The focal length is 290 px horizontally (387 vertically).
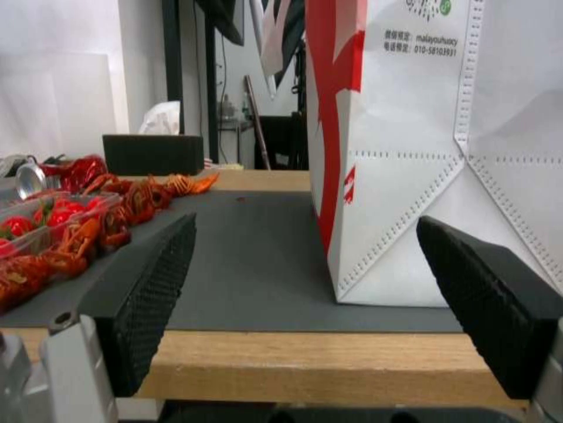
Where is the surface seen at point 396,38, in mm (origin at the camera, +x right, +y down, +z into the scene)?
(84, -94, 207)

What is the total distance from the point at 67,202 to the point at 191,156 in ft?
1.268

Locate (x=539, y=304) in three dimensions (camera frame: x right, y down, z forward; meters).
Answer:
(0.068, 0.019, 0.073)

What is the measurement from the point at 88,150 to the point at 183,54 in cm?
46.2

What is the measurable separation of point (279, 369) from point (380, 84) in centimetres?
16.8

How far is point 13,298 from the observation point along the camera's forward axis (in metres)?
0.229

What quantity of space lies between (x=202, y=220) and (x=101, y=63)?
57.4 centimetres

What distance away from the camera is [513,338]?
0.076 meters

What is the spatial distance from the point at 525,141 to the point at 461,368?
0.143 meters

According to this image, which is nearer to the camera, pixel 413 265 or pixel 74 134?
pixel 413 265

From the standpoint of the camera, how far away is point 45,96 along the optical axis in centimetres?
80.8

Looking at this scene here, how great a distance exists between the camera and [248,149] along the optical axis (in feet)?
7.866

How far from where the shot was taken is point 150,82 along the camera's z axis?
920 millimetres

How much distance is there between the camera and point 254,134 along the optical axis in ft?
8.798

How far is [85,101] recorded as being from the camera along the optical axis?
0.775 meters

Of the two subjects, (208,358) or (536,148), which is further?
(536,148)

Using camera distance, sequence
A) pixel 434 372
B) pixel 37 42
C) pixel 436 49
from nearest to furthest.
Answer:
pixel 434 372 → pixel 436 49 → pixel 37 42

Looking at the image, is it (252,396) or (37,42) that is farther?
(37,42)

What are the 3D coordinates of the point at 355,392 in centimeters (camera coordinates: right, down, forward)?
(4.7, 8.8, 18.1)

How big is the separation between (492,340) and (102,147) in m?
0.933

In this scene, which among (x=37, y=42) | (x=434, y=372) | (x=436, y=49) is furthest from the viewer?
(x=37, y=42)

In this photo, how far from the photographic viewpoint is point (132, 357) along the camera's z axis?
7.6 centimetres

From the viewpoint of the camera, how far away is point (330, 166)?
26.5 cm
